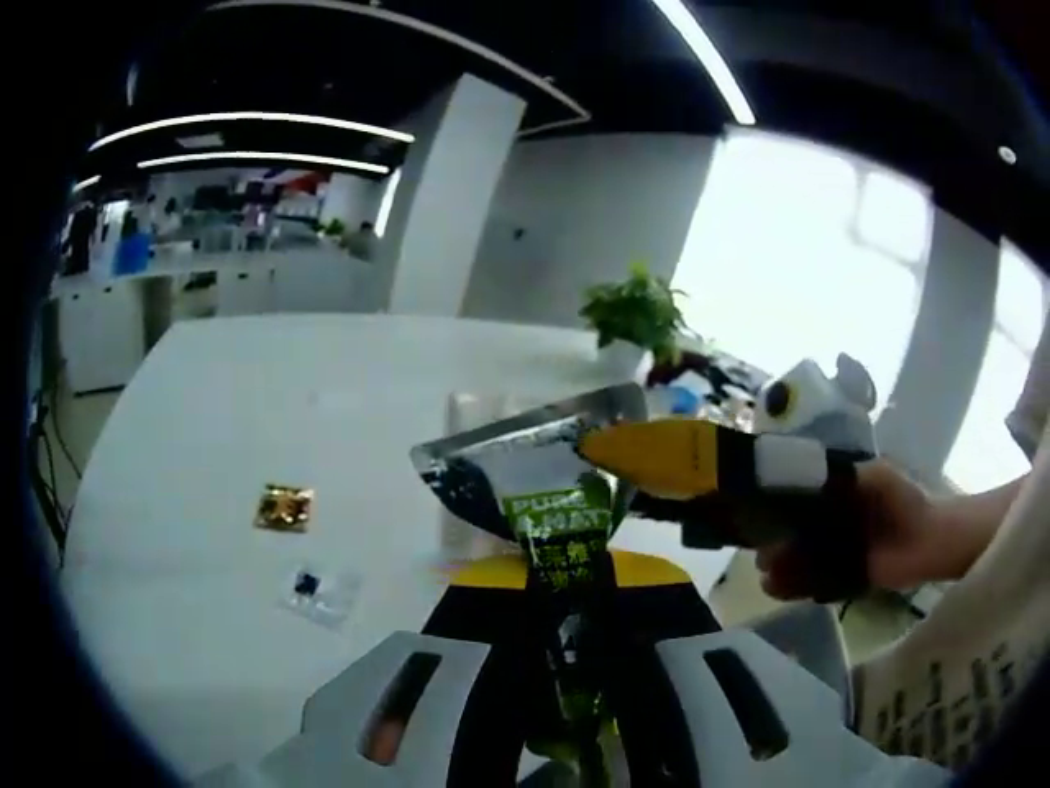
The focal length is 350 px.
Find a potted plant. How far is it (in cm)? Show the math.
Location: (635, 319)
Edges: (621, 282), (658, 363)
Size in pixels = √((658 - 621)² + (363 - 282)²) = 89 px
Real size ≈ 28.1 cm
Distance from the camera = focal length × real size / size in pixels = 350 × 28.1 / 89 = 110.5 cm
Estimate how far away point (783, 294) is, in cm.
183.4
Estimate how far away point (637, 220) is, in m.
2.401
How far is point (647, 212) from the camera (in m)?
2.339
